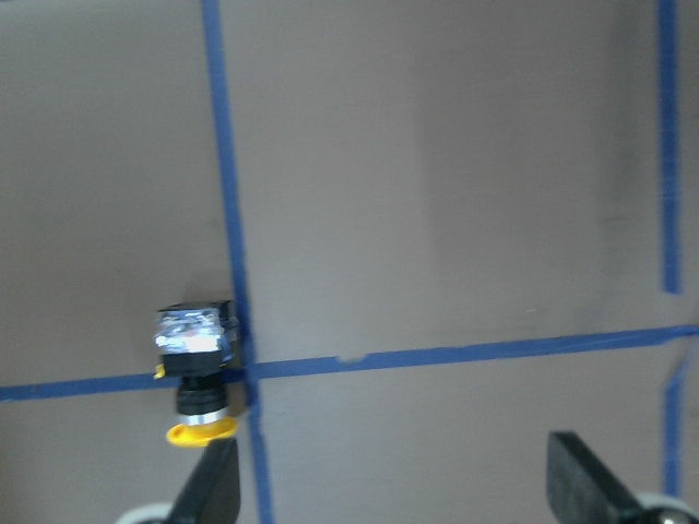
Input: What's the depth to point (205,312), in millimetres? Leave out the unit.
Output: 274
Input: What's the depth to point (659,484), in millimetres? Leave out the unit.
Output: 297
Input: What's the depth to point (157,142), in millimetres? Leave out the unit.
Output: 290
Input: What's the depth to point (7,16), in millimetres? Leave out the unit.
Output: 287
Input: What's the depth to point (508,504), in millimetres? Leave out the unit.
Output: 305
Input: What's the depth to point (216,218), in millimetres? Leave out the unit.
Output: 294
